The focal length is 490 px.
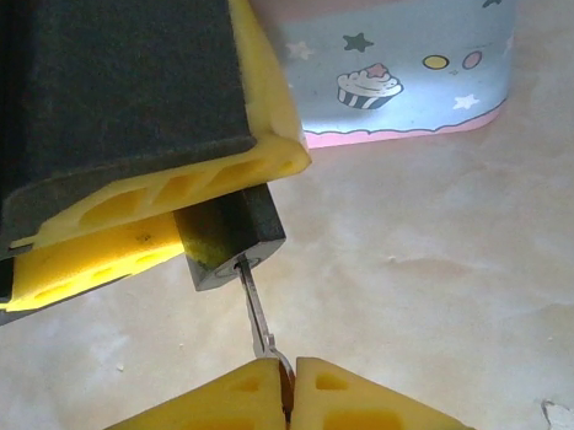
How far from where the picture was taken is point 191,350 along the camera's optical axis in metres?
0.15

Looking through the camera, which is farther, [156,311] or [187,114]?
[156,311]

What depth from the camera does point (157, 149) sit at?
0.244 ft

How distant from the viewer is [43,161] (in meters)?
0.07

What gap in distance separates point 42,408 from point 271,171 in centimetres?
12.2

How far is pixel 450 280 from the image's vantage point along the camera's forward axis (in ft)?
0.43

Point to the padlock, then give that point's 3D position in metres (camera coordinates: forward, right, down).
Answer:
(235,237), at (0.103, -0.011, 0.005)

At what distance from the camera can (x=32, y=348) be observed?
6.66 inches

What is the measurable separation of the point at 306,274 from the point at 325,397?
69 millimetres

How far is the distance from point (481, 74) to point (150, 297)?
12.0cm

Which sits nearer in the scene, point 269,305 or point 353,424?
point 353,424

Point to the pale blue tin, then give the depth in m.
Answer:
(413,75), 0.121 m

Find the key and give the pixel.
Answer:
(256, 315)

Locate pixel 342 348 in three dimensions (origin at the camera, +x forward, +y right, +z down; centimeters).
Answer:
(13.3, 1.5, 3.6)

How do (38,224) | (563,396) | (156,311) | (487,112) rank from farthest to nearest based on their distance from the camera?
(156,311) > (487,112) > (563,396) > (38,224)

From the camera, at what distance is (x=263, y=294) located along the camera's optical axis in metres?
0.15

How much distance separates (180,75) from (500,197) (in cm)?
9.4

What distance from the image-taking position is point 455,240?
0.13m

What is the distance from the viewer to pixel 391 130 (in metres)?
0.14

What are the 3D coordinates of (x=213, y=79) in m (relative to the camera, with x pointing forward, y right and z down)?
(0.084, -0.013, -0.024)
